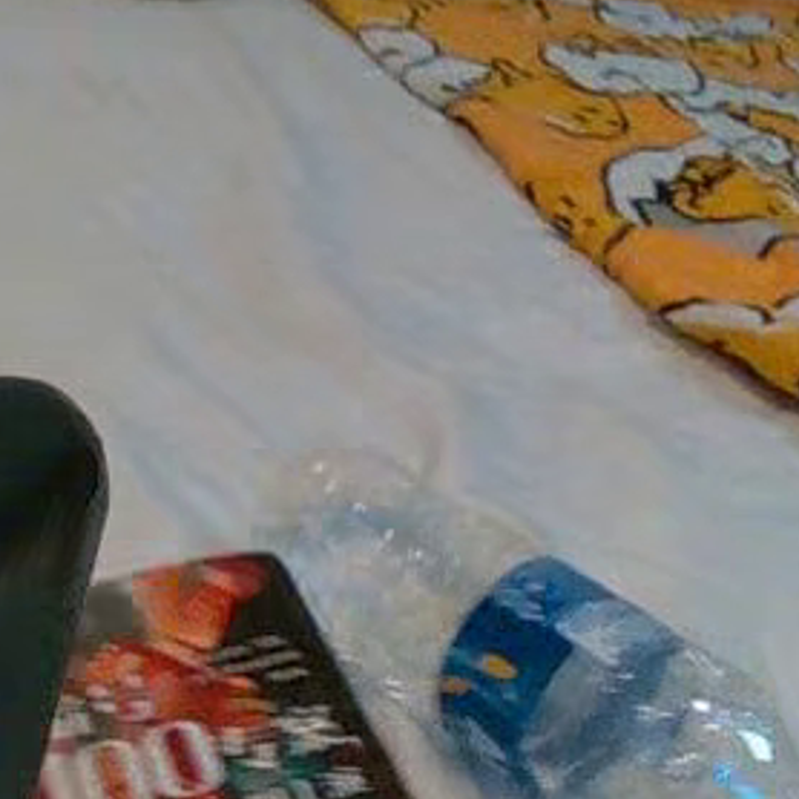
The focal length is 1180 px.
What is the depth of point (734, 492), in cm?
48.9
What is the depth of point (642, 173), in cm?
78.1
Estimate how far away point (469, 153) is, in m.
0.790
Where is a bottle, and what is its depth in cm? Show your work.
Position in the image: (653, 748)
Endpoints: (509, 779), (626, 602)
Size in the image = √((626 - 509)² + (779 - 602)²) = 212 px
Real size ≈ 5.8 cm
Depth = focal length × real size / size in the image = 1180 × 5.8 / 212 = 32.3 cm
